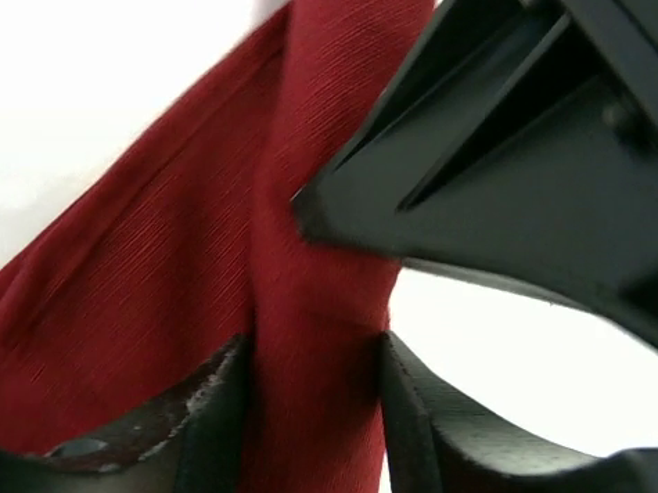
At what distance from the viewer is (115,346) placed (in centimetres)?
13.7

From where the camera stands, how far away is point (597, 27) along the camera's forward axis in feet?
0.27

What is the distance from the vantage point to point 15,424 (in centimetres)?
12.7

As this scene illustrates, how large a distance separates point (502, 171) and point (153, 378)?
10.0 centimetres

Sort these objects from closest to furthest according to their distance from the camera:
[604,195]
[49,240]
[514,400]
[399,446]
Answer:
[604,195] < [399,446] < [49,240] < [514,400]

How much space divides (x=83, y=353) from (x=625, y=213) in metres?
0.12

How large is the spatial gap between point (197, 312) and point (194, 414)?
62 mm

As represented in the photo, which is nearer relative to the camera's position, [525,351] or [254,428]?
[254,428]

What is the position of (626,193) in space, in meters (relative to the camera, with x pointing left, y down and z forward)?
(-0.045, -0.008, 0.083)

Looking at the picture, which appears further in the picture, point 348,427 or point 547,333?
point 547,333

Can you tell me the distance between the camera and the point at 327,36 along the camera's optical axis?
0.15m

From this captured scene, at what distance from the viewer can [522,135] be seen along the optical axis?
0.10 meters

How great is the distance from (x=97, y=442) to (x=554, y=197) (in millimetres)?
81

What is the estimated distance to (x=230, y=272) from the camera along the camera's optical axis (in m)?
0.15

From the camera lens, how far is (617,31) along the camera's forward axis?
8.0 cm

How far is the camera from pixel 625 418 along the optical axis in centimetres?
24.7

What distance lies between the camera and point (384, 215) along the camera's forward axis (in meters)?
0.12

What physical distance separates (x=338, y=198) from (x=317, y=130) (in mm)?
29

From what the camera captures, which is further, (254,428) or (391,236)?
(254,428)

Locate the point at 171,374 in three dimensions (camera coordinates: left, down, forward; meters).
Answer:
(0.042, 0.034, 0.143)

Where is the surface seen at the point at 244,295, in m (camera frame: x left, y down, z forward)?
(0.024, 0.014, 0.151)

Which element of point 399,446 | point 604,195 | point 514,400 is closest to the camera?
point 604,195

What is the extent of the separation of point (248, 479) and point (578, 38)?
0.12 meters
